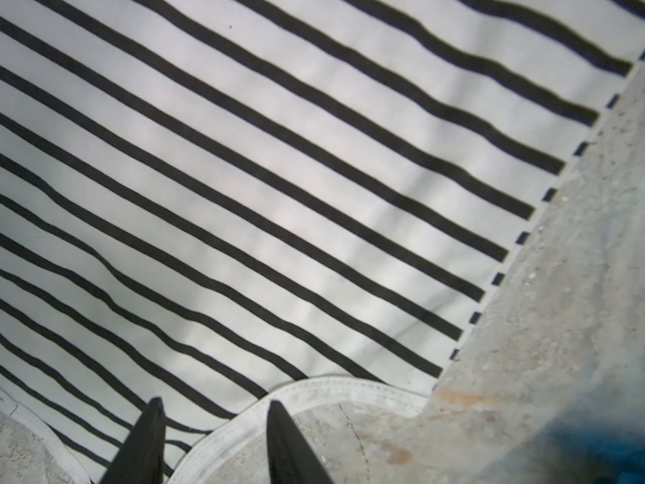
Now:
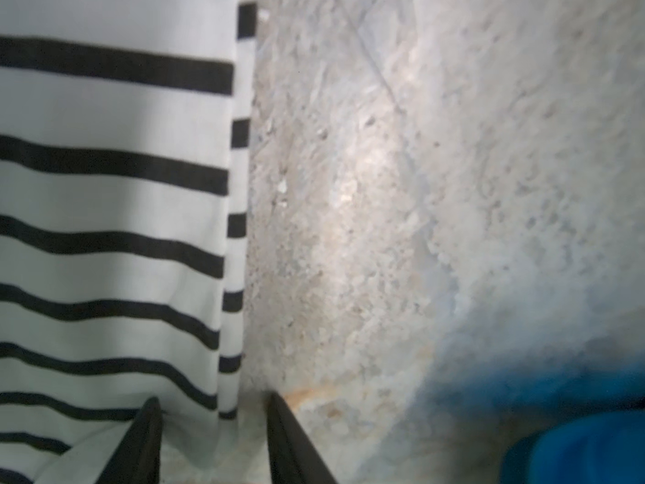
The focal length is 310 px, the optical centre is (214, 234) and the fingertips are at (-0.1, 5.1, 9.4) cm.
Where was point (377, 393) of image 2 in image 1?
[523, 415]
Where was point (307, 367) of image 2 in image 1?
[490, 382]
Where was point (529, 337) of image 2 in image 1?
[623, 413]
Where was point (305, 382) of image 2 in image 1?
[484, 391]
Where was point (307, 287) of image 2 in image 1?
[516, 334]
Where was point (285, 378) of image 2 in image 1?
[474, 383]
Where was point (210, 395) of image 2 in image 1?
[438, 368]
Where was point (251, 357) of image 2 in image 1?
[462, 362]
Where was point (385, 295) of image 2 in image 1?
[556, 355]
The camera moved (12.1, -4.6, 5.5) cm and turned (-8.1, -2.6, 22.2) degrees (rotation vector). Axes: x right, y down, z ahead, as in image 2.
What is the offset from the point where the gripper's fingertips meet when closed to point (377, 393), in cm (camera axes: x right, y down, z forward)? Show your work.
Same point in image 1: (523, 415)
Lens distortion: small
Without the rotation = (523, 415) rotated by (8.1, 2.6, -22.2) degrees = (576, 239)
Disparity in x = 576 - 377 = 199 px
Pixels from centre = 576 - 214 = 362 px
Depth = (focal length * move right - pixels from centre * move ahead) / disparity = (310 * 12.1 - 362 * 5.5) / 199 = (3751 - 1991) / 199 = 1760 / 199 = 8.8 cm
Right of the camera ≈ 4.7 cm
Down from the camera ≈ 4.2 cm
From the fingertips = (right, down, depth) - fingertips = (4.7, 4.2, 8.8) - (-0.1, 5.1, 9.4) = (4.8, -0.9, -0.6) cm
If I closed now, would that point be between the fingertips? maybe
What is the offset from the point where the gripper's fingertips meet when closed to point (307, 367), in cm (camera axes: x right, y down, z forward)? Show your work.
Same point in image 1: (490, 382)
Lens distortion: small
Without the rotation = (490, 382) rotated by (8.1, 2.6, -22.2) degrees = (535, 221)
Disparity in x = 535 - 307 = 228 px
Pixels from centre = 535 - 214 = 321 px
Depth = (focal length * move right - pixels from centre * move ahead) / disparity = (310 * 12.1 - 321 * 5.5) / 228 = (3751 - 1765.5) / 228 = 1985.5 / 228 = 8.7 cm
Right of the camera ≈ 2.6 cm
Down from the camera ≈ 3.5 cm
From the fingertips = (right, down, depth) - fingertips = (2.6, 3.5, 8.7) - (-0.1, 5.1, 9.4) = (2.7, -1.6, -0.7) cm
If I closed now, would that point be between the fingertips? maybe
